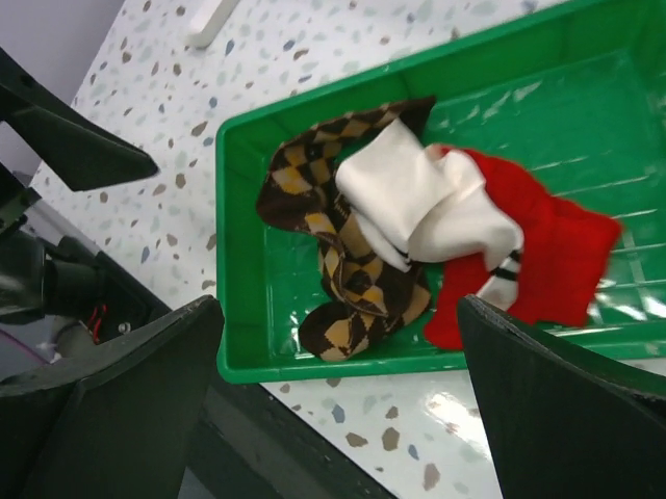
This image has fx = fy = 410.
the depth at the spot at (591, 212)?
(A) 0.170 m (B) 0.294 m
B
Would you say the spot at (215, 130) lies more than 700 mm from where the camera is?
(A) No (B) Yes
A
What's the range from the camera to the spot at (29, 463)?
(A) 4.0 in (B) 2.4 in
B
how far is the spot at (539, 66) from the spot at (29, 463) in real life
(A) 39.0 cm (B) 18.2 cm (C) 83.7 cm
A
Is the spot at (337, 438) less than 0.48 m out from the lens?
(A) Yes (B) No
A
